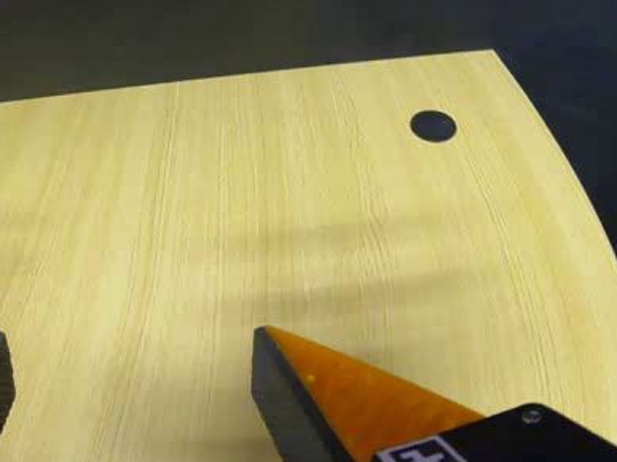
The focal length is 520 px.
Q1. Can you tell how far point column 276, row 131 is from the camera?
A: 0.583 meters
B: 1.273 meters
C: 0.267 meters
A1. A

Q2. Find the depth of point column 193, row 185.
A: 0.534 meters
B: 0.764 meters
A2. A

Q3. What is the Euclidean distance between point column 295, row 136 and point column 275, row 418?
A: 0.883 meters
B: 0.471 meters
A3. B

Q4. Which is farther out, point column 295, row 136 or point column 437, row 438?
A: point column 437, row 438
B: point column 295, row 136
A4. B

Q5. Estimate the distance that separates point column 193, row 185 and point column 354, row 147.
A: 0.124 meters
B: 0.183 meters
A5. B

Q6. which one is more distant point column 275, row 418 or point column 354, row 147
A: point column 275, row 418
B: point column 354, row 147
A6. B

